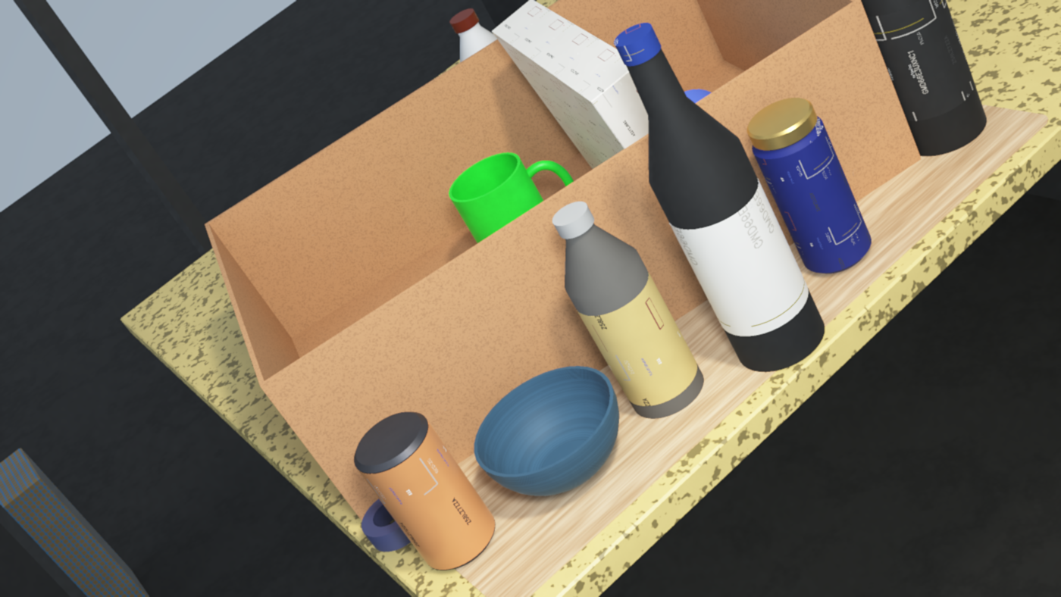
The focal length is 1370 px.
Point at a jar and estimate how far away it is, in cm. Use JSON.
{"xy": [809, 185], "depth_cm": 111.8}
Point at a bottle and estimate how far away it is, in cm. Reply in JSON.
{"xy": [721, 217], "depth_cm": 102.8}
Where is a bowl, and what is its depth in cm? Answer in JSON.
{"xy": [550, 432], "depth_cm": 116.5}
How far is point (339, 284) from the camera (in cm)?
154.1
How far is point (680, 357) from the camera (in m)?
1.110
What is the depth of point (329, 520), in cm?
265.7
